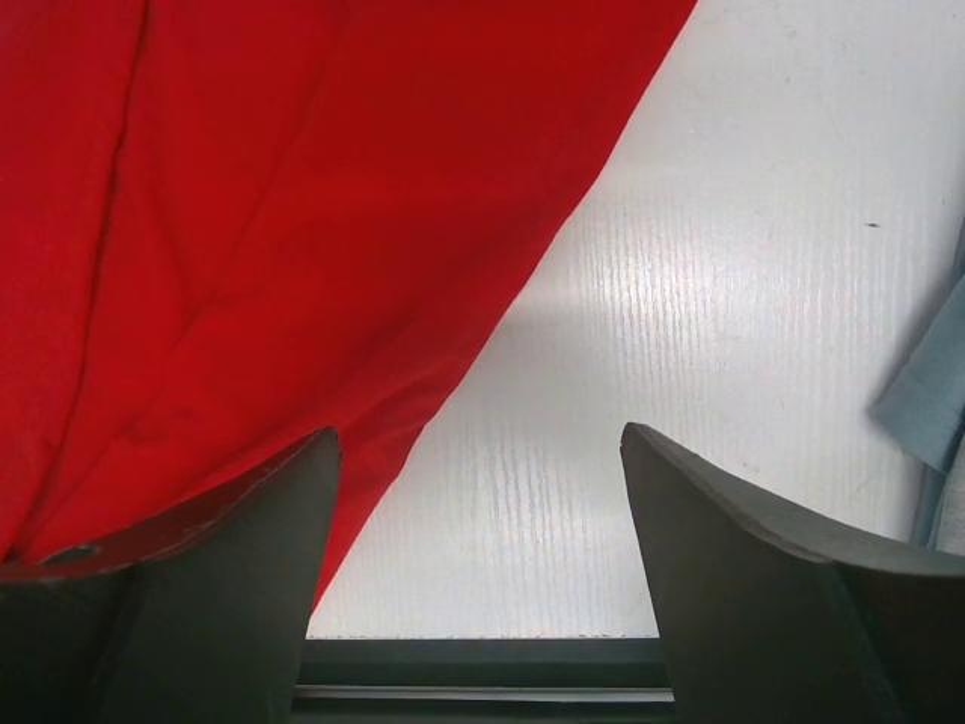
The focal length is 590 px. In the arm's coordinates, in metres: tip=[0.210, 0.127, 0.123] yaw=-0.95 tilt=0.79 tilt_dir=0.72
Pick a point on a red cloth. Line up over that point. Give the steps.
Red cloth: at (279, 211)
Where the gripper would land: (507, 383)
Error right in the picture ≈ -0.099 m
Error up in the picture ≈ 0.076 m
Picture right, in the arm's axes = (cos(yaw), sin(yaw)) = (cos(-0.95), sin(-0.95)) = (0.582, -0.813)
Picture up, in the arm's axes = (-sin(yaw), cos(yaw)) = (0.813, 0.582)
Move = error right * picture right + error up * picture up = -0.099 * (0.582, -0.813) + 0.076 * (0.813, 0.582) = (0.004, 0.125) m
New position = tip + move = (0.210, 0.127) + (0.004, 0.125) = (0.214, 0.252) m
Distance to move = sqrt(0.004^2 + 0.125^2) = 0.125 m
Lined up to begin with (within 0.02 m)? 0.125 >= 0.02, so no
